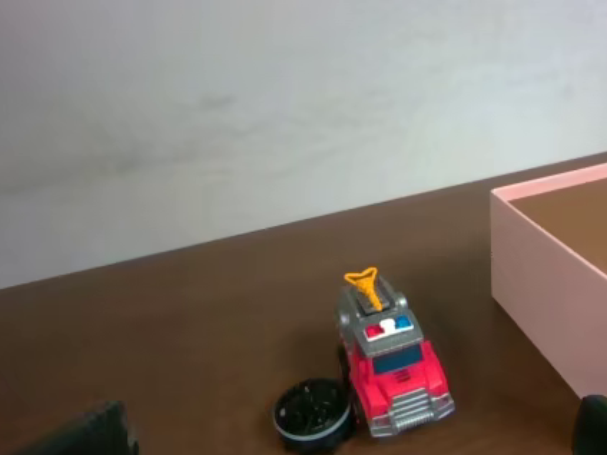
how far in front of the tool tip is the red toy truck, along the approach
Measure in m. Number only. 0.158
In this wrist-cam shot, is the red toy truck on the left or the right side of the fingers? right
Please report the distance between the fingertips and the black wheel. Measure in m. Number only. 0.220
